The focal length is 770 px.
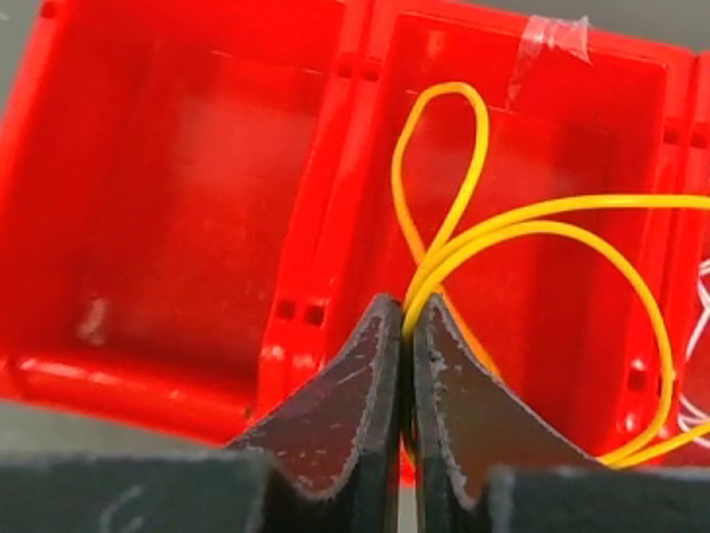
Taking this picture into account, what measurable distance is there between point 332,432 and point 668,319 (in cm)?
20.3

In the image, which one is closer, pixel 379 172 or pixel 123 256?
pixel 379 172

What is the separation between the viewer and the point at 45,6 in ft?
0.942

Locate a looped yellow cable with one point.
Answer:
[644,202]

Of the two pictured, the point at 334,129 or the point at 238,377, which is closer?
the point at 334,129

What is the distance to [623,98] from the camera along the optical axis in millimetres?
293

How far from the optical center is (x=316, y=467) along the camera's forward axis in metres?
0.073

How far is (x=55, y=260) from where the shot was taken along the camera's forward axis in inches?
12.75

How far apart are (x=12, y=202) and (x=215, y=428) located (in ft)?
0.365

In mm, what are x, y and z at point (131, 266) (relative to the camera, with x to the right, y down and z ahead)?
(-98, -1, 349)

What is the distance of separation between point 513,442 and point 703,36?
0.333m

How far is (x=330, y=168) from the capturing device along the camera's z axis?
10.64 inches

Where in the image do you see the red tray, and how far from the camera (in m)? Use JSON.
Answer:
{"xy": [157, 373], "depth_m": 0.311}

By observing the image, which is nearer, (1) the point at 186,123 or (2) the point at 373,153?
(2) the point at 373,153

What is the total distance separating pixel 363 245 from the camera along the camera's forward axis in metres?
0.314

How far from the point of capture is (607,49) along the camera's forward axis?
26.7cm

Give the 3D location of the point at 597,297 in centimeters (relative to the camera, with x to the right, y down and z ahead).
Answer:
(10.1, 1.3, 31.0)

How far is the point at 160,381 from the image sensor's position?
0.301 metres

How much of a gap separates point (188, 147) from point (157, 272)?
0.191ft
